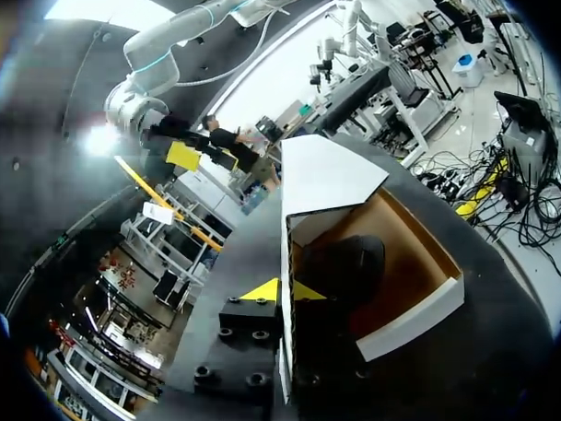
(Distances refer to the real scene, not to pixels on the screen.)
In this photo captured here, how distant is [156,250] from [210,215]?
65.86 inches

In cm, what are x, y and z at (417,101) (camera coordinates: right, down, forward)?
(115.0, -91.9, 114.3)

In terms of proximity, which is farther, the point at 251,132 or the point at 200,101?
the point at 251,132

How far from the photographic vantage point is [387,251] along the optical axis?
0.16 meters

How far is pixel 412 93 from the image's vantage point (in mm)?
1269

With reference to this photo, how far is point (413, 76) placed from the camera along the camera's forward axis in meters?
1.20

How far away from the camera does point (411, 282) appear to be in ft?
0.40

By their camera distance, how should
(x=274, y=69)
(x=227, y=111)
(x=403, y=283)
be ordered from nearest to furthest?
(x=403, y=283) < (x=274, y=69) < (x=227, y=111)

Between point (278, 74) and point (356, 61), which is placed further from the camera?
point (278, 74)

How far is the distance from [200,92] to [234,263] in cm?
464.8

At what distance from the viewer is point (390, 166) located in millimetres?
252

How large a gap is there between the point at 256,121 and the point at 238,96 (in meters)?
0.83

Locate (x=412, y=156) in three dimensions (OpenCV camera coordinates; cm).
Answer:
(104.2, -43.2, 124.5)

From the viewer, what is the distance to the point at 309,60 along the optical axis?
3.65 metres

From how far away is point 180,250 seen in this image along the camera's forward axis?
9.580 ft

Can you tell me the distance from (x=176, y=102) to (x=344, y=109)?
4099 millimetres

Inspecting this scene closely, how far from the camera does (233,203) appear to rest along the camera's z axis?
472.1 cm
